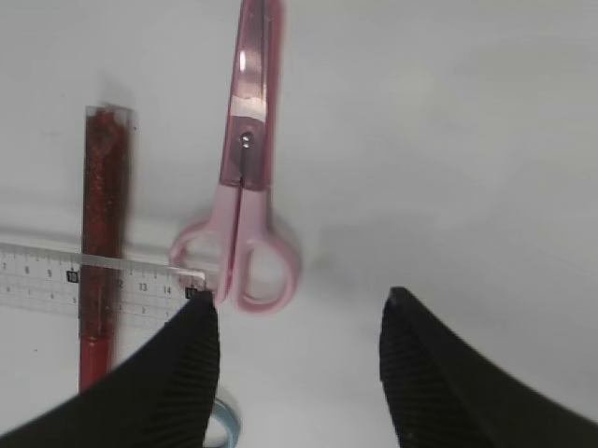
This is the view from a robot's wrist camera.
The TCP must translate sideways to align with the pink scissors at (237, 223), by 0.02 meters to the left.
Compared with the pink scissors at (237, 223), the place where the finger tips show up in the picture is lower.
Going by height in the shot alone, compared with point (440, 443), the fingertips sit higher.
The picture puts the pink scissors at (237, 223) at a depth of 0.18 meters.
